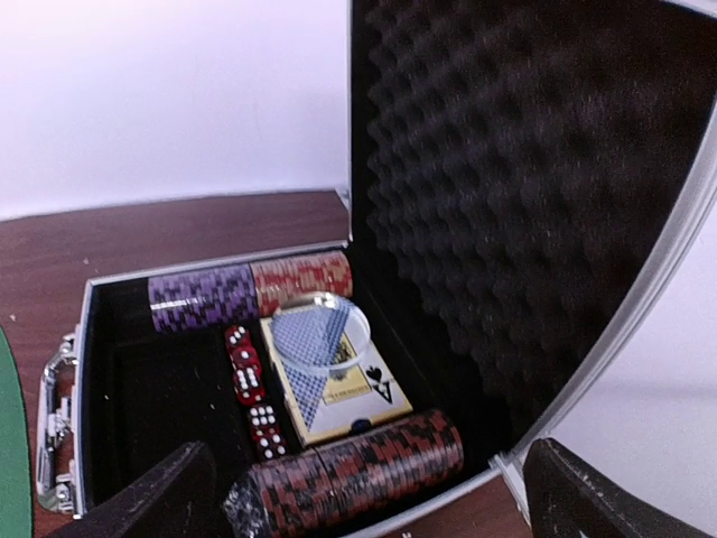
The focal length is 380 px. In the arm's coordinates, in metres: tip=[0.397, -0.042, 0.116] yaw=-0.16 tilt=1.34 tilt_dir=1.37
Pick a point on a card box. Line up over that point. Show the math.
Card box: at (337, 387)
Going straight down, the gripper lands at: (343, 532)
Offset right in the picture: about -0.005 m
Offset up in the picture: about 0.083 m
Picture right, in the arm's axes = (cos(yaw), sin(yaw)) = (cos(-0.16), sin(-0.16)) = (0.987, -0.159)
Picture up, in the arm's axes = (-sin(yaw), cos(yaw)) = (0.159, 0.987)
Move = offset right * picture right + offset up * picture up = -0.005 * (0.987, -0.159) + 0.083 * (0.159, 0.987) = (0.008, 0.083) m
Goal = tip + move = (0.397, -0.042) + (0.008, 0.083) = (0.405, 0.041) m
Length of the move = sqrt(0.008^2 + 0.083^2) = 0.083 m
Already lined up (within 0.02 m)? 0.083 >= 0.02, so no
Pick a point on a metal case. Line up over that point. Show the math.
Metal case: at (78, 387)
Going straight down, the gripper lands at: (343, 532)
Offset right in the picture: about -0.150 m
Offset up in the picture: about 0.048 m
Picture right, in the arm's axes = (cos(yaw), sin(yaw)) = (cos(-0.16), sin(-0.16)) = (0.987, -0.159)
Picture up, in the arm's axes = (-sin(yaw), cos(yaw)) = (0.159, 0.987)
Move = offset right * picture right + offset up * picture up = -0.150 * (0.987, -0.159) + 0.048 * (0.159, 0.987) = (-0.140, 0.071) m
Goal = tip + move = (0.397, -0.042) + (-0.140, 0.071) = (0.257, 0.029) m
Length of the move = sqrt((-0.140)^2 + 0.071^2) = 0.157 m
Already lined up (within 0.02 m)? 0.157 >= 0.02, so no
